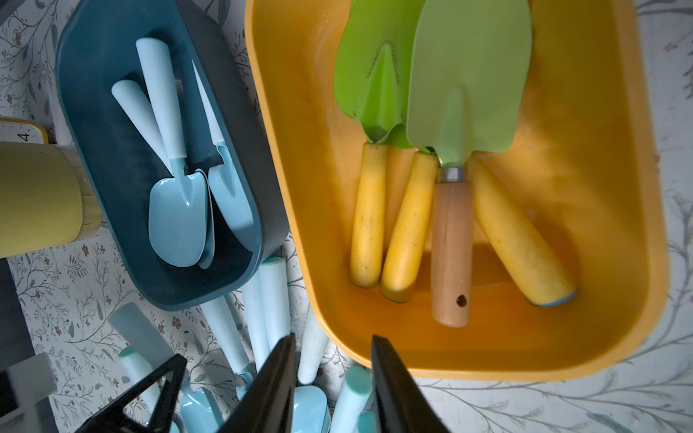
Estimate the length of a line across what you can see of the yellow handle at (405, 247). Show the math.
Actual size: about 9.9 cm
Edges: (393, 300), (429, 154)
Size in pixels = sqrt((429 - 393)^2 + (300 - 154)^2) = 150 px
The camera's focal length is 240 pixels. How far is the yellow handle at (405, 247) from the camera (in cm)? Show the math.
Depth = focal length * actual size / size in pixels = 240 * 9.9 / 150 = 15.8 cm
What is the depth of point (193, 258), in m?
0.23
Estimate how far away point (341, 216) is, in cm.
20.2
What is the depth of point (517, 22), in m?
0.13
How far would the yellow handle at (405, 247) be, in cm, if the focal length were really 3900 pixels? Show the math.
Depth = focal length * actual size / size in pixels = 3900 * 9.9 / 150 = 257.4 cm
